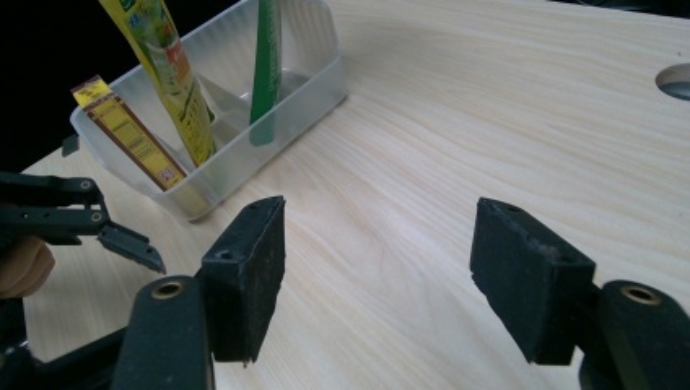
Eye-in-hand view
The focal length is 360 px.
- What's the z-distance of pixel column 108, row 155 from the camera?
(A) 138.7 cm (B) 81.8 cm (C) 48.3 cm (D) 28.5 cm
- D
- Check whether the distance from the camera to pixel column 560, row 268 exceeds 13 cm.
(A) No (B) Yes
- A
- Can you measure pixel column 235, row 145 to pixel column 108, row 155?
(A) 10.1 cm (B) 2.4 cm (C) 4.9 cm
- A
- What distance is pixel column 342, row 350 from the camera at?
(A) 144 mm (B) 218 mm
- B
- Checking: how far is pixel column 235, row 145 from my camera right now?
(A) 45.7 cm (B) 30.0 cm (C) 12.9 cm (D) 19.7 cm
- B
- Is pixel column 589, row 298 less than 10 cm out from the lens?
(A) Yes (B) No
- A
